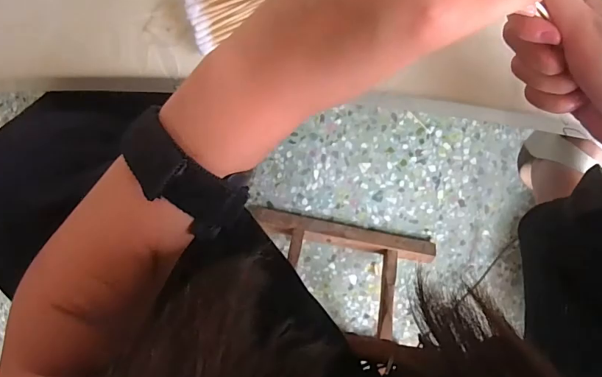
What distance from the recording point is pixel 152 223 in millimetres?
191

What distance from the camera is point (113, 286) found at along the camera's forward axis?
192 mm

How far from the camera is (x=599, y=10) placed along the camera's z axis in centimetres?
16.7

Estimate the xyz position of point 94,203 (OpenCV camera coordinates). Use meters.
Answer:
(-0.097, 0.006, 0.198)

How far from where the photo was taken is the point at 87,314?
0.192 metres

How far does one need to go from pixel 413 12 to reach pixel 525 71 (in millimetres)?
111

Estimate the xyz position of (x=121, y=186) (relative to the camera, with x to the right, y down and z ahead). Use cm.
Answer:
(-8.1, -0.1, 19.3)

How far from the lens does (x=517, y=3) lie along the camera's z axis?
13.2cm

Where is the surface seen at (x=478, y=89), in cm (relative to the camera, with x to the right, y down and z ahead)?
(12.5, -7.1, 29.8)

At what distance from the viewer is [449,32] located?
0.133m

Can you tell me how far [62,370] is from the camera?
194 mm

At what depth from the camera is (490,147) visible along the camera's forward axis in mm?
702

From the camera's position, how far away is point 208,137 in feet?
0.578
